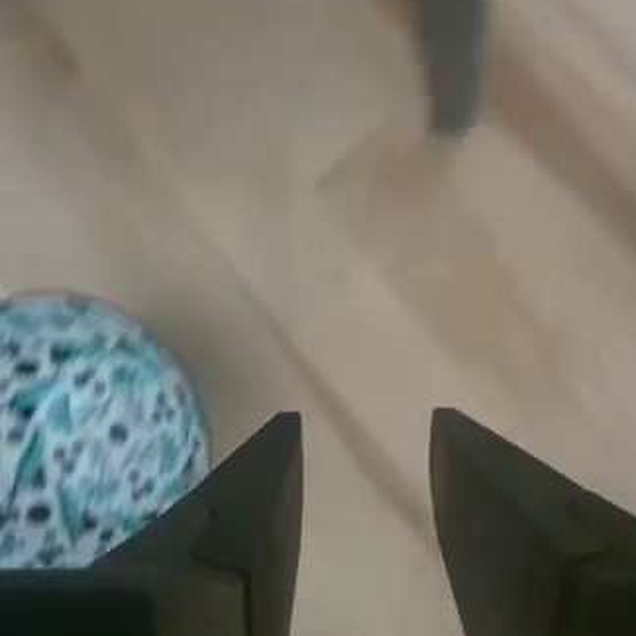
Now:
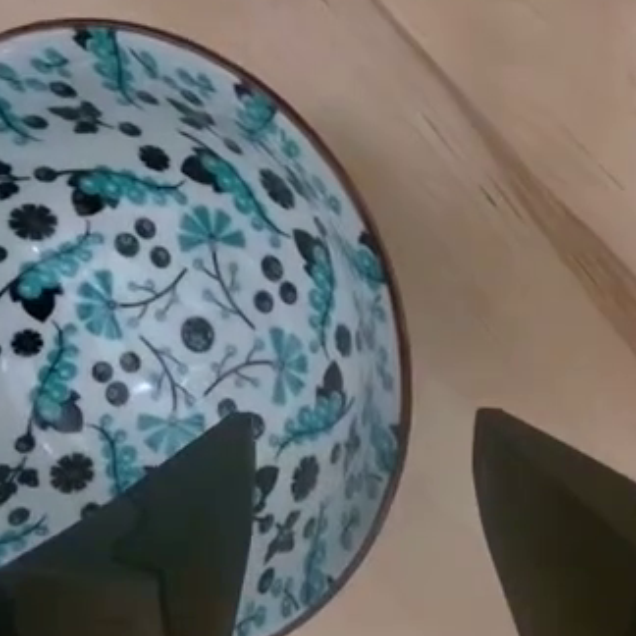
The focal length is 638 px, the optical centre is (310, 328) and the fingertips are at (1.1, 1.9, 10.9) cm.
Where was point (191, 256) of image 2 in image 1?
[117, 388]
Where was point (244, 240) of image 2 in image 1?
[147, 383]
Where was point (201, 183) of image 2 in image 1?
[125, 352]
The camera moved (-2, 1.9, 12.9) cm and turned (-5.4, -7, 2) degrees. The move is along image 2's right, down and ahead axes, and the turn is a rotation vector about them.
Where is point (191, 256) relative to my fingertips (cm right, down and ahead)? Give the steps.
In image 1: (117, 388)
Lens distortion: small
Corrected for the turn = (117, 388) rotated by (5.4, 7, -2) degrees = (201, 332)
Shift in y = 332 - 256 = 76 px
Pixels from centre = 332 - 328 = 4 px
Depth = (focal length * move down - pixels from centre * move ahead) / shift = (638 * 1.9 - 4 * 12.9) / 76 = (1212.2 - 51.6) / 76 = 1160.6 / 76 = 15.3 cm
Right of the camera = (x - centre x) * depth / focal length = (191 - 310) * 15.3 / 638 = -2.9 cm
Down from the camera = (y - centre y) * depth / focal length = (256 - 328) * 15.3 / 638 = -1.7 cm
From the fingertips = (right, down, depth) - fingertips = (-2.9, -1.7, 15.3) - (1.1, 1.9, 10.9) = (-4.0, -3.6, 4.4) cm
If I closed now, would that point be between the fingertips? no
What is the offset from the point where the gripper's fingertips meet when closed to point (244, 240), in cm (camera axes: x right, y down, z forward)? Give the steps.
In image 1: (147, 383)
Lens distortion: small
Corrected for the turn = (147, 383) rotated by (5.4, 7, -2) degrees = (229, 326)
Shift in y = 326 - 240 = 86 px
Pixels from centre = 326 - 328 = -2 px
Depth = (focal length * move down - pixels from centre * move ahead) / shift = (638 * 1.9 - (-2) * 12.9) / 86 = (1212.2 - (-25.8)) / 86 = 1238 / 86 = 14.4 cm
Right of the camera = (x - centre x) * depth / focal length = (244 - 310) * 14.4 / 638 = -1.5 cm
Down from the camera = (y - centre y) * depth / focal length = (240 - 328) * 14.4 / 638 = -2.0 cm
From the fingertips = (right, down, depth) - fingertips = (-1.5, -2.0, 14.4) - (1.1, 1.9, 10.9) = (-2.6, -3.9, 3.5) cm
If I closed now, would that point be between the fingertips? no
